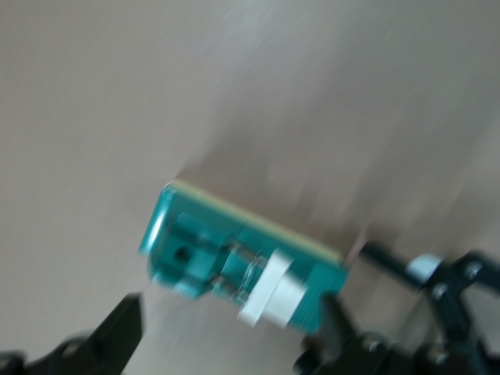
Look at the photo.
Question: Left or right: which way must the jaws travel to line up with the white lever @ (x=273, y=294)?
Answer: right

